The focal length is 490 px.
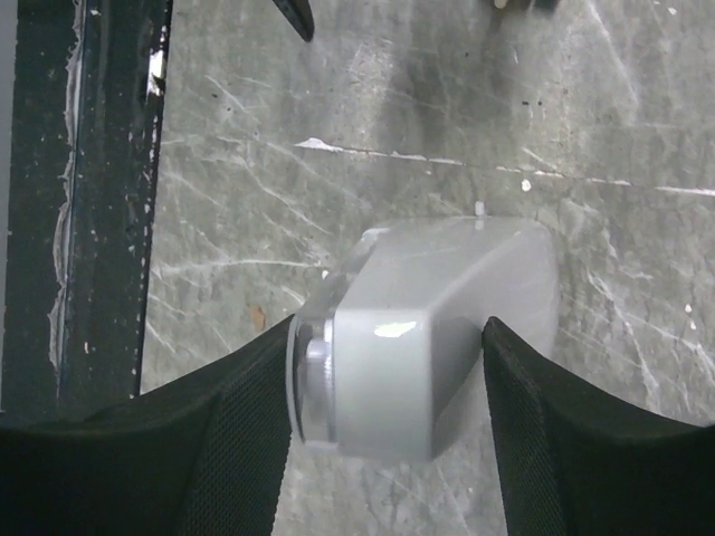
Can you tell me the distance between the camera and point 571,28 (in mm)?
274

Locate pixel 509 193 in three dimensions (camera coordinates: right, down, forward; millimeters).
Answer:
(95, -46, 292)

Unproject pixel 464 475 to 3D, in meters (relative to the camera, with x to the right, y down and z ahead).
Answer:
(0.071, 0.137, 0.315)

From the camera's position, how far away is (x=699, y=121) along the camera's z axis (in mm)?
258

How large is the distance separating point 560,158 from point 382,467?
0.233m

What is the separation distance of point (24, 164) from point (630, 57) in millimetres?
426

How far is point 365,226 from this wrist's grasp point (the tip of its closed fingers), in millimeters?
177

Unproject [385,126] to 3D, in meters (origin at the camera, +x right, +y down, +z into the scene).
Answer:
(0.019, -0.091, 0.311)

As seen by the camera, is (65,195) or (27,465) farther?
(65,195)

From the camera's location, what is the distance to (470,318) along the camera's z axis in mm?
148

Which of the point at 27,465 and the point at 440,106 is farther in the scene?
the point at 440,106

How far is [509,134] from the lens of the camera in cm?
28.9

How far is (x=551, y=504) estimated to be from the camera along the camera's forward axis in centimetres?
7.0

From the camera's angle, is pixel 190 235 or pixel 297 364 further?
pixel 190 235

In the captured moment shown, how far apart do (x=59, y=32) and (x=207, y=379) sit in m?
0.377

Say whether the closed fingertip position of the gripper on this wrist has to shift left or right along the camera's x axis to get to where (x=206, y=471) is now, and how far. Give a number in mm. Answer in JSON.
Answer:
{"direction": "left", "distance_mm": 35}

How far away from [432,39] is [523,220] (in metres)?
0.126

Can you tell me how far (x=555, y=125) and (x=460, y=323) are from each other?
196mm

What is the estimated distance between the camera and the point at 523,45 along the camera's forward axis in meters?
0.283

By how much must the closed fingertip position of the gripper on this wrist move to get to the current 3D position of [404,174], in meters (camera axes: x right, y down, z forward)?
(0.020, -0.078, 0.161)

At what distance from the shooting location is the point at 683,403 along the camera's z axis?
27.3 centimetres

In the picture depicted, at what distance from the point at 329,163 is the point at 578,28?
0.570 feet

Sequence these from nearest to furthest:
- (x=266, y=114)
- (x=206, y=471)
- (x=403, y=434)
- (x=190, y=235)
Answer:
(x=206, y=471) < (x=403, y=434) < (x=266, y=114) < (x=190, y=235)

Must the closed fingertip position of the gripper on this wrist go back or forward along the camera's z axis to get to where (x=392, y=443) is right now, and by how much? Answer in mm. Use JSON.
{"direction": "back", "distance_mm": 21}

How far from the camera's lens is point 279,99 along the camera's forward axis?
0.330 m

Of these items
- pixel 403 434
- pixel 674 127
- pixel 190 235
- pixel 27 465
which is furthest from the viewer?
pixel 190 235

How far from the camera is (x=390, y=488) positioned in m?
0.330
